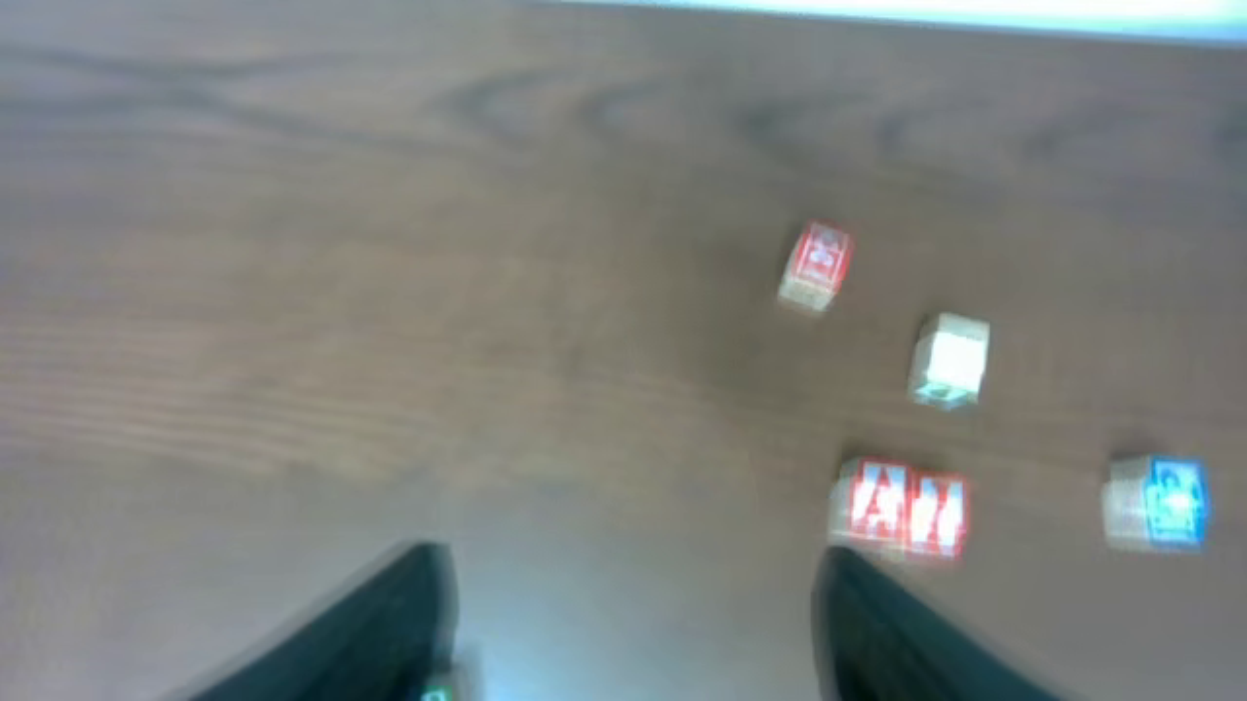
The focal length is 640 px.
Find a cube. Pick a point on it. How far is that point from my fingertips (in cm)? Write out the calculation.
Where the fingertips would meet: at (621, 574), depth ~ 9.5 cm
Cube: at (949, 353), depth ~ 35.5 cm
Ahead = object depth - fingertip depth = 35.5 - 9.5 = 26.0 cm
Right of the fingertips ~ 18.2 cm
Down from the fingertips ~ -3.2 cm
Total distance = sqrt(ahead**2 + right**2 + down**2) = sqrt(26.0**2 + 18.2**2 + (-3.2)**2) = 31.9 cm
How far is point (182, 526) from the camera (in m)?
0.349
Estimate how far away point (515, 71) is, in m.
0.438
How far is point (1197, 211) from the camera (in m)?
0.419
